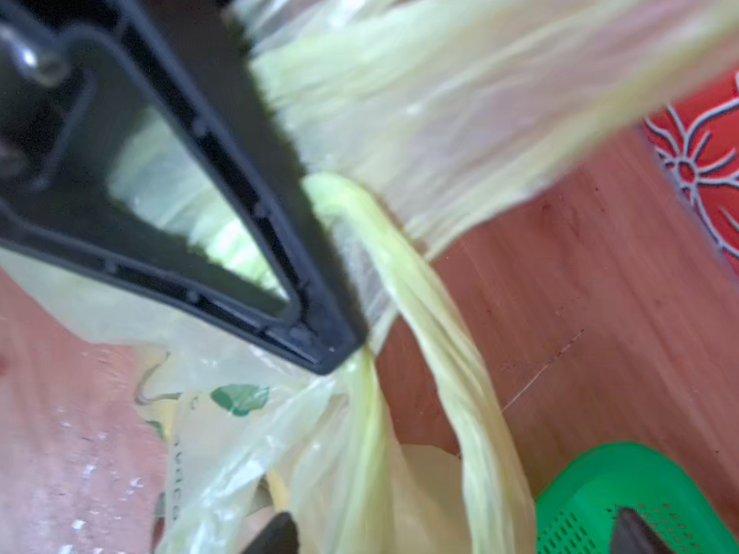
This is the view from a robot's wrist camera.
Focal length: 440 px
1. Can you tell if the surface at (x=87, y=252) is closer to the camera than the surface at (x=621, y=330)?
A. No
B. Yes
B
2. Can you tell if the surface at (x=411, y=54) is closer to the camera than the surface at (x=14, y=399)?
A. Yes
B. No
A
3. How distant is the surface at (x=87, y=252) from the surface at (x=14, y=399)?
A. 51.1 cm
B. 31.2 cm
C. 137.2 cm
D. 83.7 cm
B
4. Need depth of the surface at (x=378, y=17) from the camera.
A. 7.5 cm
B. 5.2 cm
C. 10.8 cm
A
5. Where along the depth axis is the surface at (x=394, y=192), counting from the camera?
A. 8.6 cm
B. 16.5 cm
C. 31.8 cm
A
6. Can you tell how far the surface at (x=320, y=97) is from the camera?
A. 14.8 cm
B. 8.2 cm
B
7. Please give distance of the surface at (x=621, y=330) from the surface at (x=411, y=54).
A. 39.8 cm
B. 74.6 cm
A
